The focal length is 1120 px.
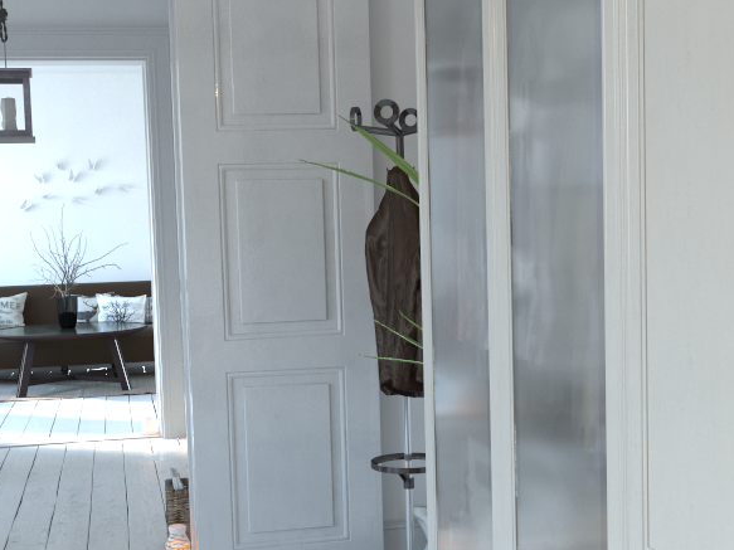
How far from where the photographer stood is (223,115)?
12.6 feet

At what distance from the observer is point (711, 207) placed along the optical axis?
125 centimetres

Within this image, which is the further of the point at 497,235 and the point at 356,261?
the point at 356,261

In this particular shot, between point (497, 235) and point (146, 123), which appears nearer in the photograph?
point (497, 235)

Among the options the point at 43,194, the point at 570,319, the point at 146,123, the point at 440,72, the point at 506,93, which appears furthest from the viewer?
the point at 43,194

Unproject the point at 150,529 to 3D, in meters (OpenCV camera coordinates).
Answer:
(-0.93, 1.09, 4.71)

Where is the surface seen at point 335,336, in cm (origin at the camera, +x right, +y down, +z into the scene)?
(-11, 22, 393)

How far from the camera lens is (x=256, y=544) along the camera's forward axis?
3.89m

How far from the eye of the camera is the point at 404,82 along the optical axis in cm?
404

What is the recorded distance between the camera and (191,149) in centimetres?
380

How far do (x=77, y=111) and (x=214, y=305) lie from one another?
7.26 metres

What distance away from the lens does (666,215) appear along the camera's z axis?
1.35m

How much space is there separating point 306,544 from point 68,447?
10.3ft

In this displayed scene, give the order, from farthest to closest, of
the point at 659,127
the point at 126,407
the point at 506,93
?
1. the point at 126,407
2. the point at 506,93
3. the point at 659,127

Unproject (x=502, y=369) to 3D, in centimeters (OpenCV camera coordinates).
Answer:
(23, 16, 192)

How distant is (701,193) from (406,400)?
2521 millimetres

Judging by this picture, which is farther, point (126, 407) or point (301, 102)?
point (126, 407)

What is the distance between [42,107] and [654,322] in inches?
387

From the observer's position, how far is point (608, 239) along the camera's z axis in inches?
59.1

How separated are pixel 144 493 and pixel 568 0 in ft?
9.98

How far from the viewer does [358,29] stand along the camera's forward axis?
3.91m

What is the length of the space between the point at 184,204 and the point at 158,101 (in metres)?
3.15

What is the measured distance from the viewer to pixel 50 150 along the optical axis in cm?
1051
